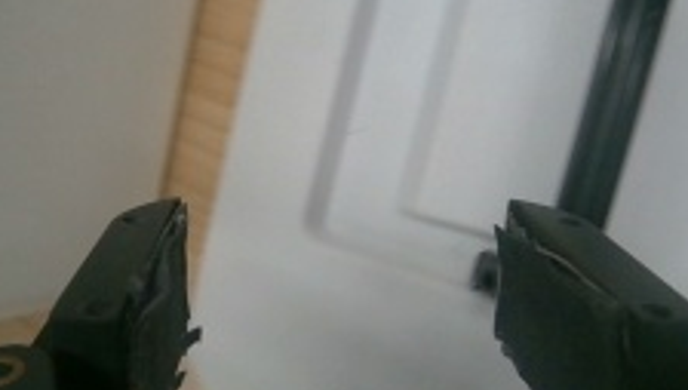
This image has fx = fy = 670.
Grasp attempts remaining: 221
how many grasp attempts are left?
There are 221 grasp attempts left.
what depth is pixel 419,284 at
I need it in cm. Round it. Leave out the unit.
19
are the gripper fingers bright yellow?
No, they're dark grey or black.
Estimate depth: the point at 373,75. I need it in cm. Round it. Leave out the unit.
20
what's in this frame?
Two dark gripper jaws in front of a white panel with recessed outlines and a black bar, with some light wood visible on the left.
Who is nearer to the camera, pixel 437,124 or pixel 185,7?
pixel 437,124
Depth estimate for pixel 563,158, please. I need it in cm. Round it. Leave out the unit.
18
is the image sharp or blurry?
Blurry and soft overall.
